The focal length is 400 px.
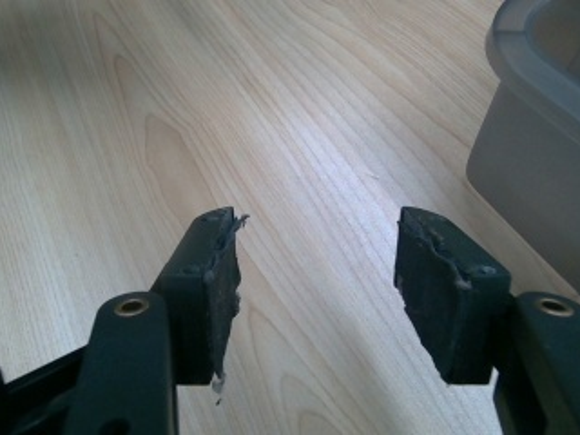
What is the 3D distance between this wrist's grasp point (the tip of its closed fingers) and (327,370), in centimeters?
7.1

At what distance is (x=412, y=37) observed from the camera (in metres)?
0.222

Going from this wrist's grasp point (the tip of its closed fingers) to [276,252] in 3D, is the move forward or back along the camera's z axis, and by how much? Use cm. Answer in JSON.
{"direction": "forward", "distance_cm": 6.8}

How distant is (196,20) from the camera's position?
25.2cm

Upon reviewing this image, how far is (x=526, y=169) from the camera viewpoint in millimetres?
142

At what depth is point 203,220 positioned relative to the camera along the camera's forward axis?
0.097 m

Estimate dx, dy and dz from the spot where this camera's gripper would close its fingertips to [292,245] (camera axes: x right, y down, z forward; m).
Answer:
(-0.006, 0.006, 0.068)

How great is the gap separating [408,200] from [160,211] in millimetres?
121

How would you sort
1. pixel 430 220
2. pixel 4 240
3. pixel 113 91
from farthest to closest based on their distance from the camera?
pixel 113 91
pixel 4 240
pixel 430 220

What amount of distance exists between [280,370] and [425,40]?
18.9 centimetres

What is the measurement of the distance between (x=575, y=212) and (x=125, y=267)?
0.185 m

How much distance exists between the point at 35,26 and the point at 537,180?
1.055ft

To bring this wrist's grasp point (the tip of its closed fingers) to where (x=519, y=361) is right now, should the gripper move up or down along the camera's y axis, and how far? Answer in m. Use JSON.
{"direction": "down", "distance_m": 0.018}

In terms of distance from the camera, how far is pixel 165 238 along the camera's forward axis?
0.191 meters

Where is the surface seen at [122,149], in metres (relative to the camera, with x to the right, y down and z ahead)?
(-0.093, -0.038, 0.217)

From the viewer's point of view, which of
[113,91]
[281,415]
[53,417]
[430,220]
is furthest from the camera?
[113,91]

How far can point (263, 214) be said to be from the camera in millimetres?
189

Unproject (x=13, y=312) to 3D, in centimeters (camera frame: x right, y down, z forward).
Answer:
(-13.3, 4.6, 18.6)

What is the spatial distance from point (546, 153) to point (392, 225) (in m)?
0.067

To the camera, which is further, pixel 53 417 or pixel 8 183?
pixel 8 183

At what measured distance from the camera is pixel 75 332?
0.178 meters

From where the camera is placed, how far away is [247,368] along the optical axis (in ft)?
0.530

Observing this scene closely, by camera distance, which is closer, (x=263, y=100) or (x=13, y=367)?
(x=13, y=367)

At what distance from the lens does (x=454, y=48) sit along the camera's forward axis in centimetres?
21.5

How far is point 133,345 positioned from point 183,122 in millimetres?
177

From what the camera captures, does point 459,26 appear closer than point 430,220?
No

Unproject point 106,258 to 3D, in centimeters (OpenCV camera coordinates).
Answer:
(-9.0, 2.0, 19.1)
